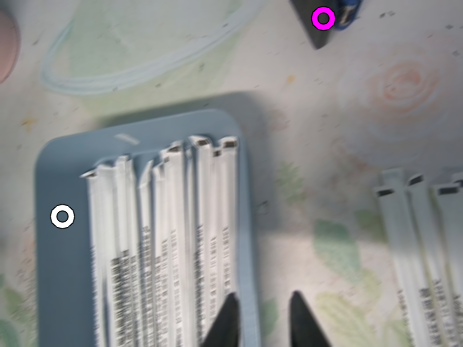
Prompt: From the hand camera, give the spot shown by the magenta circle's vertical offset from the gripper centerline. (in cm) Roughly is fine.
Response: Around 12 centimeters up, I think.

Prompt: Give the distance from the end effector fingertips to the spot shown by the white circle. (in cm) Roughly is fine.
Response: 20 centimeters from the fingertips.

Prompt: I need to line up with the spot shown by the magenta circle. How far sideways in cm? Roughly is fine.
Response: Approximately 4 centimeters right.

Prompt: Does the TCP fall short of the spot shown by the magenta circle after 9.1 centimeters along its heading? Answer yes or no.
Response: yes

